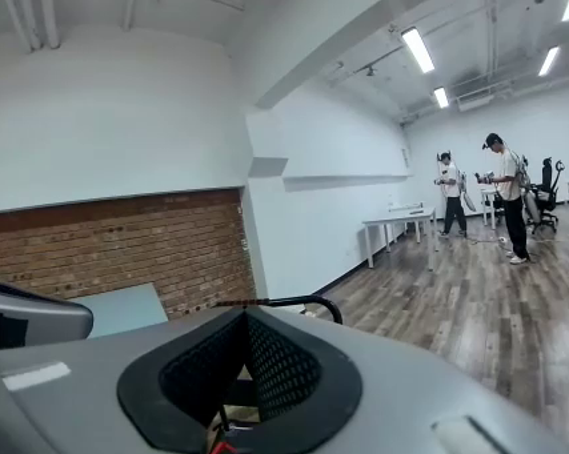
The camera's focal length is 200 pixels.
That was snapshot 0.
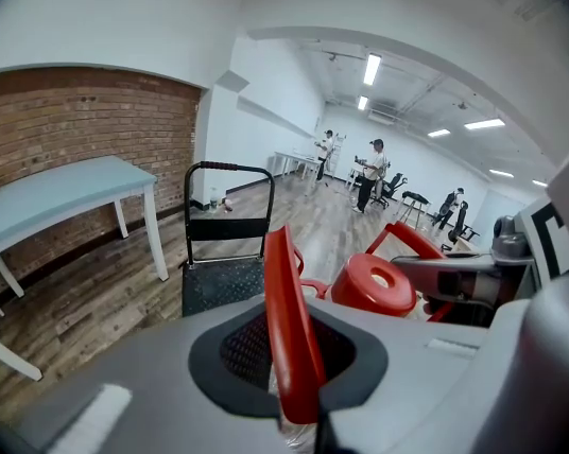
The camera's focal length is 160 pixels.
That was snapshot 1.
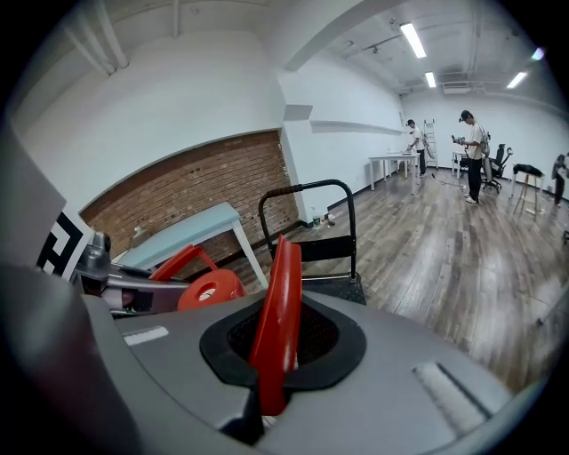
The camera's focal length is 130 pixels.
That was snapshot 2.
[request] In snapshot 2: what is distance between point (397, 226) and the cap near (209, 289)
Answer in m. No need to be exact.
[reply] Roughly 1.9 m in a straight line.
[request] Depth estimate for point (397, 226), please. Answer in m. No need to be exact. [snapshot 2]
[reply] Depth: 1.4 m.
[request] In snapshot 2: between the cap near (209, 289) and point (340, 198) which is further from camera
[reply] The farther one is point (340, 198).
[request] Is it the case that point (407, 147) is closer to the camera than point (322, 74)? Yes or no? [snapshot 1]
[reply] no
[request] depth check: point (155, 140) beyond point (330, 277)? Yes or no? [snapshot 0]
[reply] no
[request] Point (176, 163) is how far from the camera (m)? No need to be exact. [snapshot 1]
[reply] Somewhere near 1.4 m.
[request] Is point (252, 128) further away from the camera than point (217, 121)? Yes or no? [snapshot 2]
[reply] yes
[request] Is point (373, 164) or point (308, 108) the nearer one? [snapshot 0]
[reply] Point (308, 108) is nearer.
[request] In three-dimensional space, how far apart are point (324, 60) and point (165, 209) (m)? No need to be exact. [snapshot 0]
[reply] About 1.6 m, straight-line.
